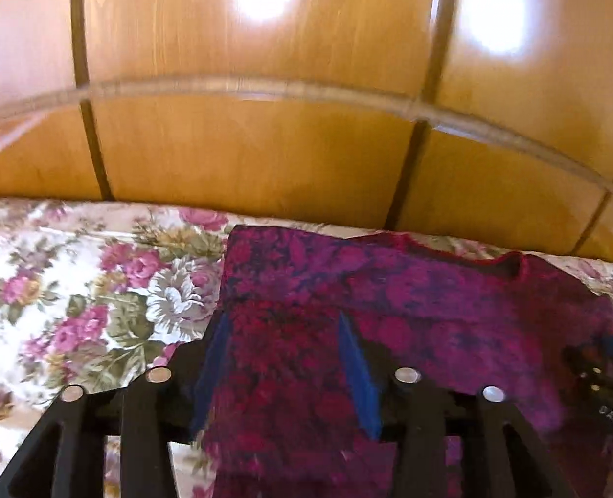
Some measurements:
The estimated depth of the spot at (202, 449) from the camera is 14.5 centimetres.
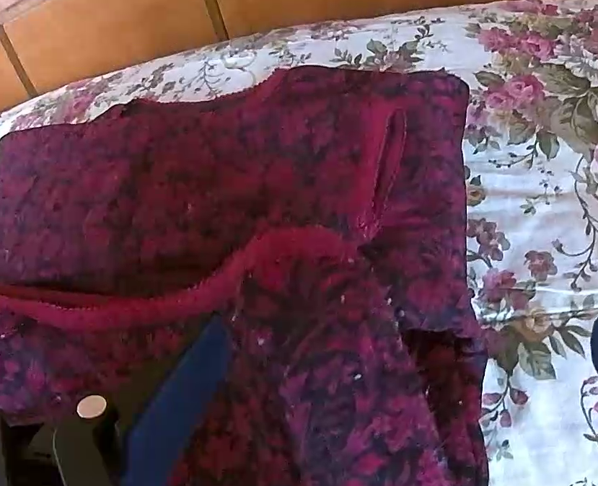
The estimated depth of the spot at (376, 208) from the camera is 20.2 centimetres.
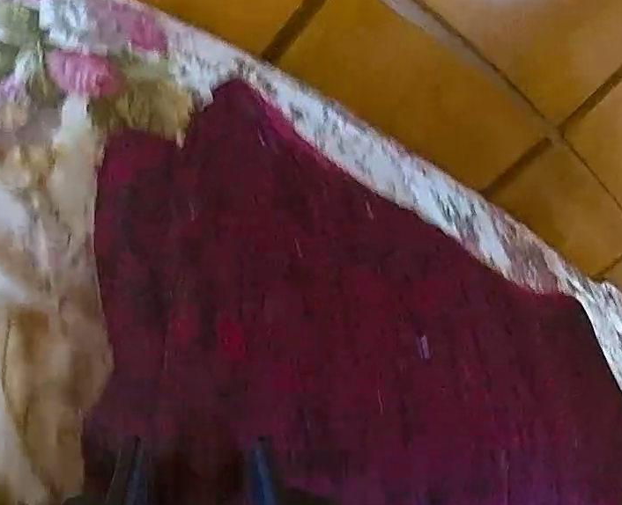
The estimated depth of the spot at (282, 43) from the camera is 56.8 centimetres.
